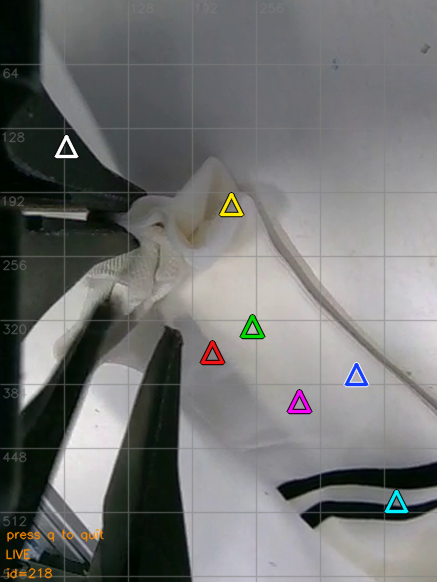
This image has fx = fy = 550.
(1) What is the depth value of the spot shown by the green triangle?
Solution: roughly 16.5 cm
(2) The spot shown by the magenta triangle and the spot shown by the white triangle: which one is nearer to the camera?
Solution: the spot shown by the white triangle
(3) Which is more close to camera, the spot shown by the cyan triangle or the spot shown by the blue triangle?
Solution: the spot shown by the blue triangle
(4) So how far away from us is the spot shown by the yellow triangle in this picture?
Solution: roughly 14.0 cm
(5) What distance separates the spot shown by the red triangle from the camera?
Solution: roughly 18.0 cm
